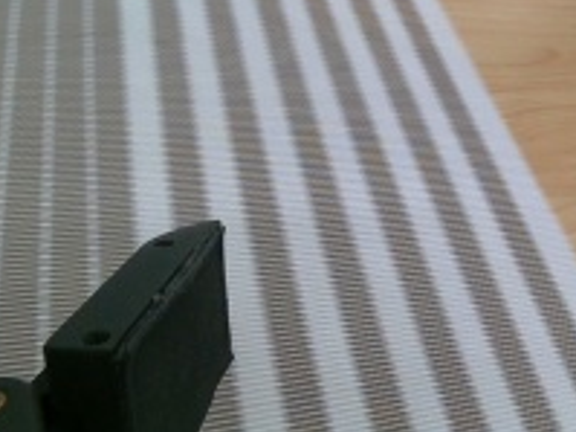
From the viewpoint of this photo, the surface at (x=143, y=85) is 9.6 in away.
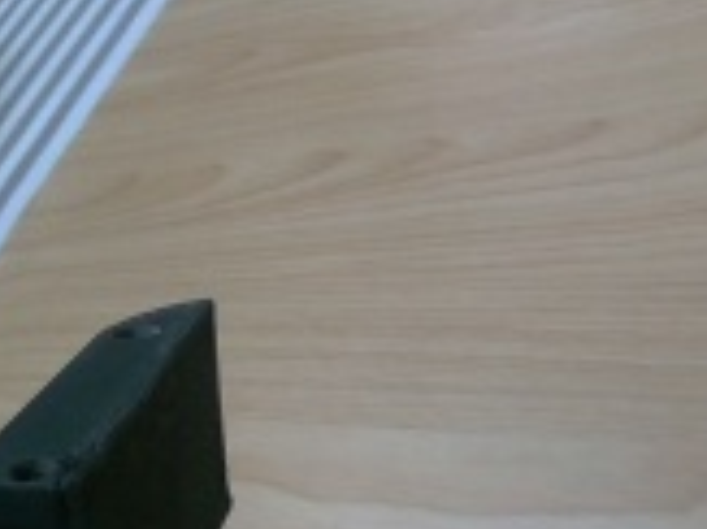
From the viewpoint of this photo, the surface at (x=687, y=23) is 10.1 in away.
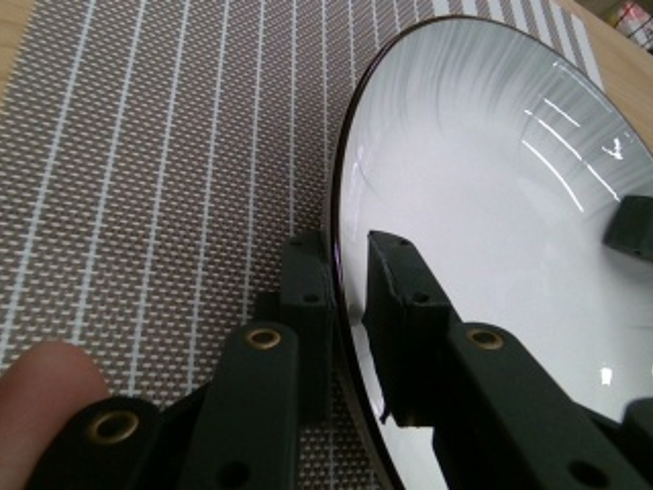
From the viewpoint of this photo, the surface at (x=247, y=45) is 5.8 in away.
